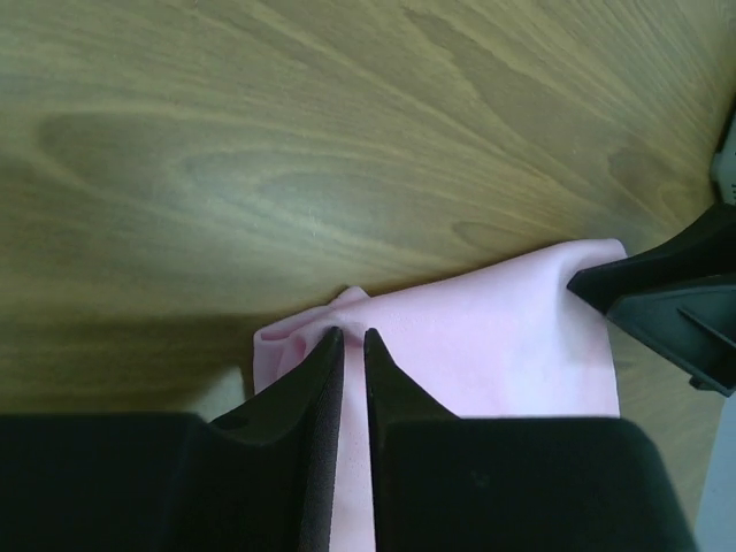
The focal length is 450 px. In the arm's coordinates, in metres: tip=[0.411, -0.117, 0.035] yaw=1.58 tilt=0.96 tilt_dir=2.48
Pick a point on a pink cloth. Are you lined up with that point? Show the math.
Pink cloth: at (495, 334)
Going straight down, the gripper lands at: (322, 327)
Offset right in the image ≈ 0.097 m
Offset up in the image ≈ -0.020 m
Image right, in the arm's axes = (cos(yaw), sin(yaw)) = (cos(1.58), sin(1.58)) = (-0.009, 1.000)
Image up, in the arm's axes = (-sin(yaw), cos(yaw)) = (-1.000, -0.009)
Move = offset right · image right + offset up · image up = 0.097 · (-0.009, 1.000) + (-0.020) · (-1.000, -0.009) = (0.019, 0.097) m
New position = tip + move = (0.411, -0.117) + (0.019, 0.097) = (0.430, -0.020) m
Distance to move = √(0.019² + 0.097²) = 0.099 m
Lined up (within 0.02 m)? 0.099 ≥ 0.02, so no
